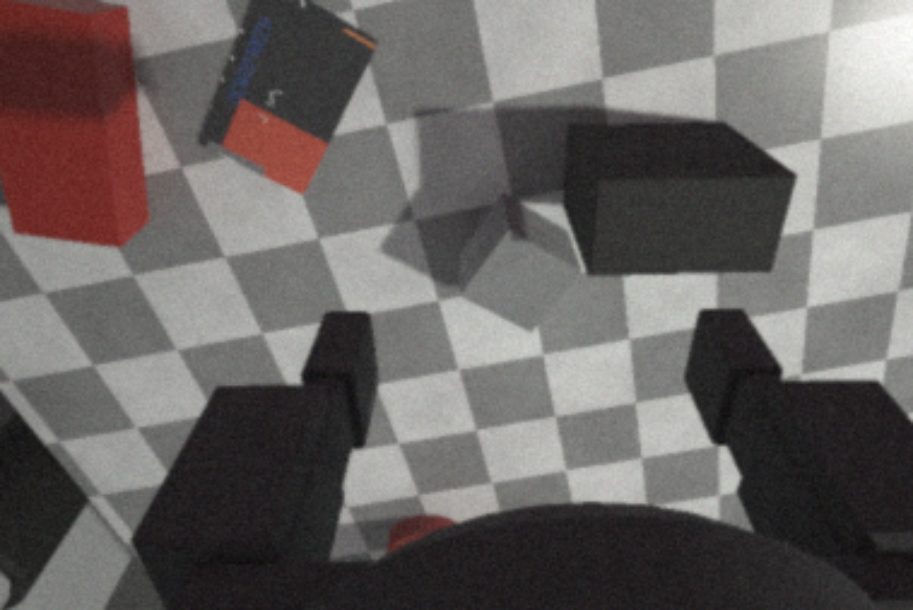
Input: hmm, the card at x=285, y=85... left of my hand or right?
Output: left
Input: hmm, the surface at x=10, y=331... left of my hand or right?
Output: left
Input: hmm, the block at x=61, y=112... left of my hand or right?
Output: left
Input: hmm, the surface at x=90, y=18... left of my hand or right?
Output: left
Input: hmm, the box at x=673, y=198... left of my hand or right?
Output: right
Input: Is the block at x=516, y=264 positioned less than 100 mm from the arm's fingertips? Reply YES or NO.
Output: NO.
